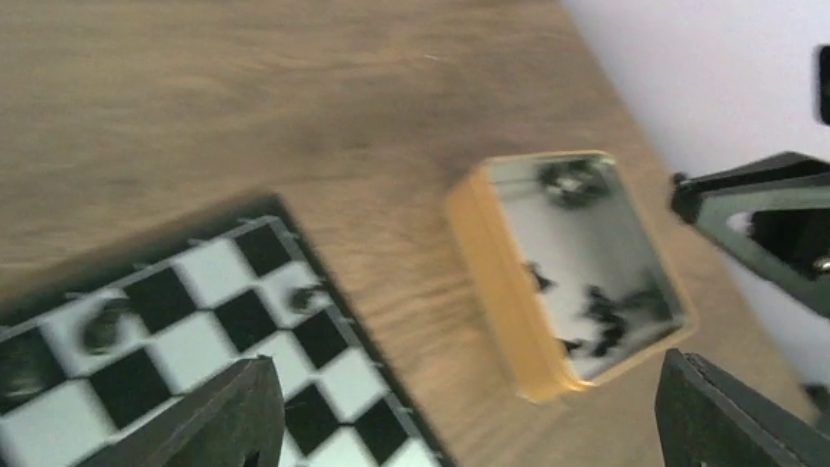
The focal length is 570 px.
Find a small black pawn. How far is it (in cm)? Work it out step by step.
Position in the image: (101, 330)
Opposite edges: (94, 353), (113, 299)
Size in the image = sqrt((113 - 94)**2 + (353 - 299)**2) = 57 px
Actual size ~ 2.7 cm
Depth = focal length * actual size / size in the image = 570 * 2.7 / 57 = 27.0 cm
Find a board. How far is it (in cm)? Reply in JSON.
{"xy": [206, 294], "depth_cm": 30.5}
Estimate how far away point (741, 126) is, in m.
0.72
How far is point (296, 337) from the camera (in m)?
0.32
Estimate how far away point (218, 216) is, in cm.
33.1
